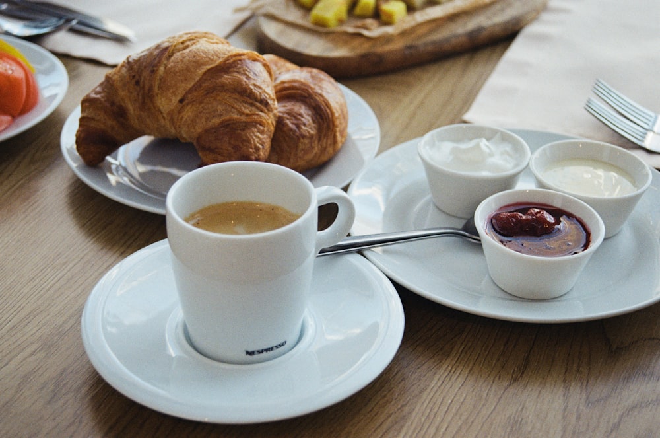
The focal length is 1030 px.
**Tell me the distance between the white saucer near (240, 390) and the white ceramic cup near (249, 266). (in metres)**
0.053 m

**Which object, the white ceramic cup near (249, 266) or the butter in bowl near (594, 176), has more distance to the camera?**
The butter in bowl

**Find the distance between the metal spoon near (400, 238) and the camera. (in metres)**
0.526 m

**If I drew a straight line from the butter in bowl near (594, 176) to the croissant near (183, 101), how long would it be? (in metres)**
0.236 m

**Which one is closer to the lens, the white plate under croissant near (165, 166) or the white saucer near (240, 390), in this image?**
The white saucer

